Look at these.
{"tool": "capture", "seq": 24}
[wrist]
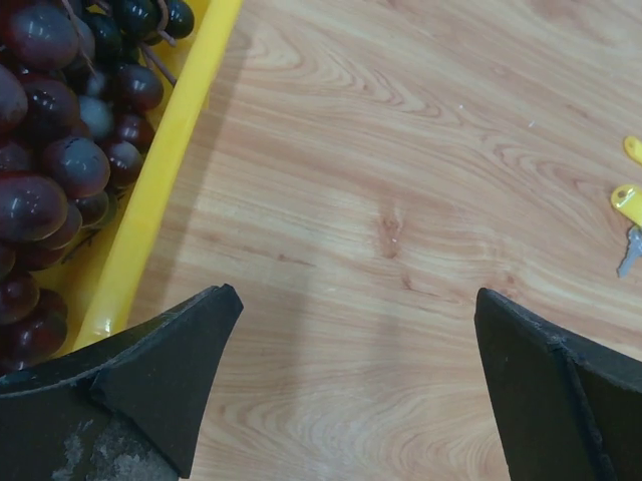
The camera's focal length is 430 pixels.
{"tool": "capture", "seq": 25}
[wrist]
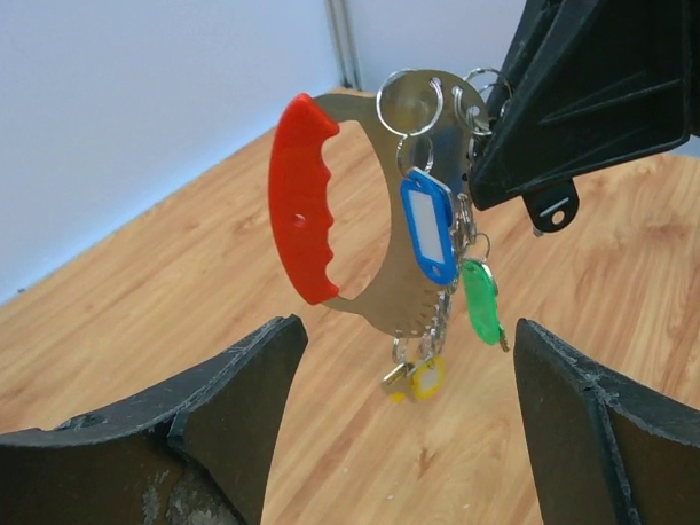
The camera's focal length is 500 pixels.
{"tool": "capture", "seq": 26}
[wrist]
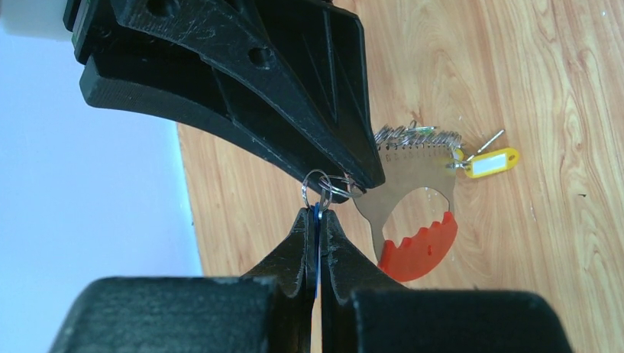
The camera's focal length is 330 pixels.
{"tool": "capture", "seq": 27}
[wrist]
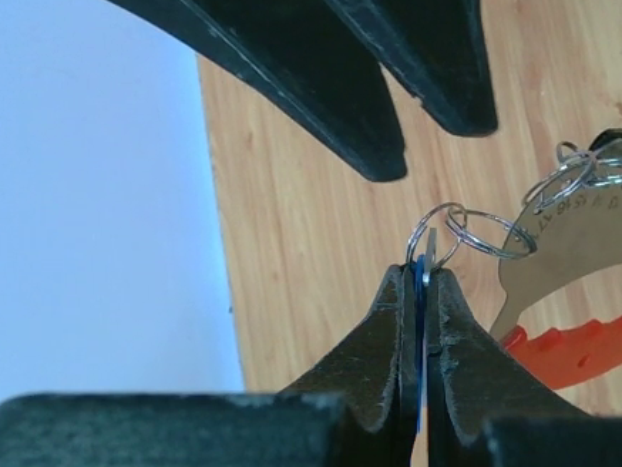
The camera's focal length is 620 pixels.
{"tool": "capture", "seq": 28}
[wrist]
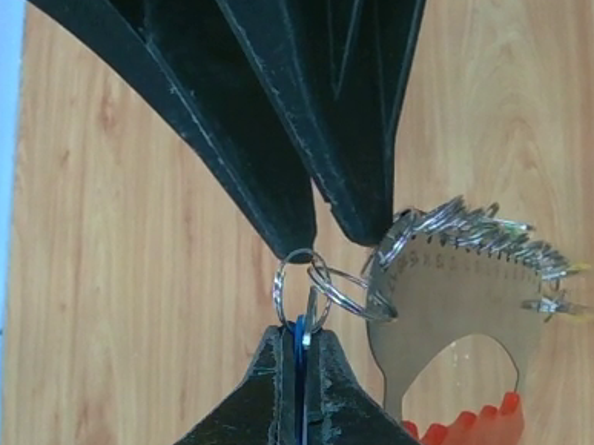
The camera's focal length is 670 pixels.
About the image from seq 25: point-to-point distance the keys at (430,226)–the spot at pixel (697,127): 10.2 cm
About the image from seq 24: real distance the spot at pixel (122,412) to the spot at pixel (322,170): 19.4 cm
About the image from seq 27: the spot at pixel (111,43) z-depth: 73.4 cm
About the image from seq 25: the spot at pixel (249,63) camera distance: 77.2 cm
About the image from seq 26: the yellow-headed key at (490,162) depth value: 29.7 cm
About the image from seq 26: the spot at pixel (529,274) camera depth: 29.5 cm
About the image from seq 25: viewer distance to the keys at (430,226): 18.9 cm
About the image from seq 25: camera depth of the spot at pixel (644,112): 16.9 cm
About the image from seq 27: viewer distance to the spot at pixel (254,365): 69.9 cm
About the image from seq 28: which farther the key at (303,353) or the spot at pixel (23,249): the spot at pixel (23,249)
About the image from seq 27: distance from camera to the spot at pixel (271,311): 66.5 cm
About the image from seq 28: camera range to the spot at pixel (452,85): 43.8 cm
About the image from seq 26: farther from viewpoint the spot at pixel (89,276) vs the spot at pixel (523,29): the spot at pixel (89,276)
